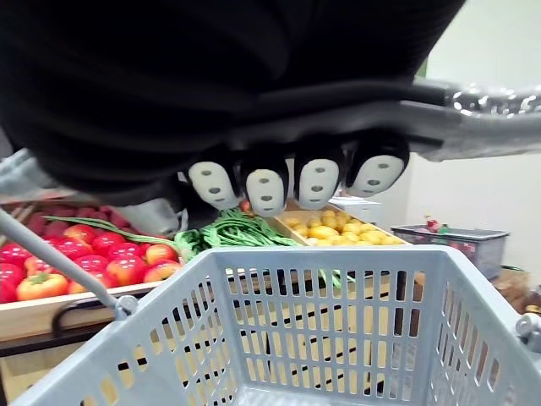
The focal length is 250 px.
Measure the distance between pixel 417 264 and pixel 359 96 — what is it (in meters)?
0.232

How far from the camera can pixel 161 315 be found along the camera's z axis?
20.8 cm

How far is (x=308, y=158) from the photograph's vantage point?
0.249ft

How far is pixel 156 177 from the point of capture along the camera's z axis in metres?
0.069

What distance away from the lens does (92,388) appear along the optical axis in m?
0.145

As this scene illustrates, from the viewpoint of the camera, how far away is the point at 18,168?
0.355 feet

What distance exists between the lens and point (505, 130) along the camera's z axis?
85 mm

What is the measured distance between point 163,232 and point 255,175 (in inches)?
1.63

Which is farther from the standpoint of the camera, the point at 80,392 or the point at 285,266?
the point at 285,266

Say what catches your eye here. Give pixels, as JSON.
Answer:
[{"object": "basket handle", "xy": [58, 263]}]

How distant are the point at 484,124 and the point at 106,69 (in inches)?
4.34

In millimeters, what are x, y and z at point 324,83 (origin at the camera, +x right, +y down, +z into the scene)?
(15, -33, 64)

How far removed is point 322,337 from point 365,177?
9.98 inches

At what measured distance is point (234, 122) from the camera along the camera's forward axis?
0.226 ft

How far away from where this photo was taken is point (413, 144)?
8.5cm

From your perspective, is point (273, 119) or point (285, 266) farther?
point (285, 266)

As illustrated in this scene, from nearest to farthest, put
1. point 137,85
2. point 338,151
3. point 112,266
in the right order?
point 137,85
point 338,151
point 112,266

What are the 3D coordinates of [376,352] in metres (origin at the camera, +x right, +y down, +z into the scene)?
(0.119, 0.148, 0.269)
